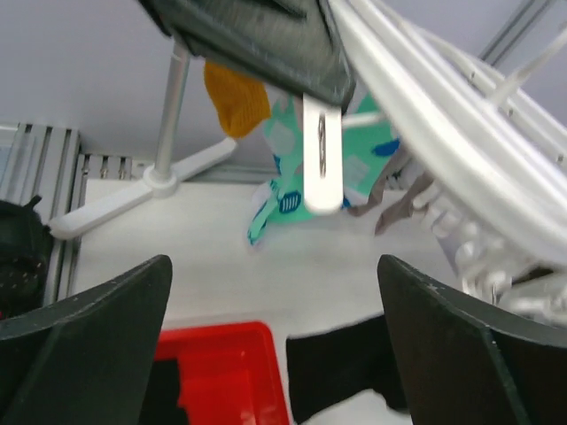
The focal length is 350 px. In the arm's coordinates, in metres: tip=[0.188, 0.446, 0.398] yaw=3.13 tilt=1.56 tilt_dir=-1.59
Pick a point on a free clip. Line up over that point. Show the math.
Free clip: pixel (321, 155)
Spot straight below the gripper: (169, 413)
Gap right in the picture ≈ 0.002 m
Gap up in the picture ≈ 0.022 m
Picture right, in the arm's axes = (cos(yaw), sin(yaw)) = (cos(3.13), sin(3.13)) = (-1.000, 0.012)
Picture up, in the arm's axes = (-sin(yaw), cos(yaw)) = (-0.012, -1.000)
Move = gap right · picture right + gap up · picture up = 0.002 · (-1.000, 0.012) + 0.022 · (-0.012, -1.000) = (-0.002, -0.022) m
Goal = tip + move = (0.188, 0.446) + (-0.002, -0.022) = (0.186, 0.424) m
Distance to move = √((-0.002)² + (-0.022)²) = 0.022 m
Lined up before the move (within 0.02 m)? 0.022 ≥ 0.02, so no
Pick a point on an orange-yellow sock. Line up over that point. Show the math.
Orange-yellow sock: pixel (235, 97)
Spot straight below the gripper: (169, 413)
Gap right in the picture ≈ -0.021 m (measured in the arm's xy plane; from this camera angle, the point appears right of the landing spot)
Gap up in the picture ≈ 0.183 m
Picture right, in the arm's axes = (cos(yaw), sin(yaw)) = (cos(3.13), sin(3.13)) = (-1.000, 0.012)
Picture up, in the arm's axes = (-sin(yaw), cos(yaw)) = (-0.012, -1.000)
Move = gap right · picture right + gap up · picture up = -0.021 · (-1.000, 0.012) + 0.183 · (-0.012, -1.000) = (0.019, -0.183) m
Goal = tip + move = (0.188, 0.446) + (0.019, -0.183) = (0.207, 0.263) m
Distance to move = √(0.019² + (-0.183)²) = 0.184 m
Lined up before the move (within 0.02 m)? 0.184 ≥ 0.02, so no
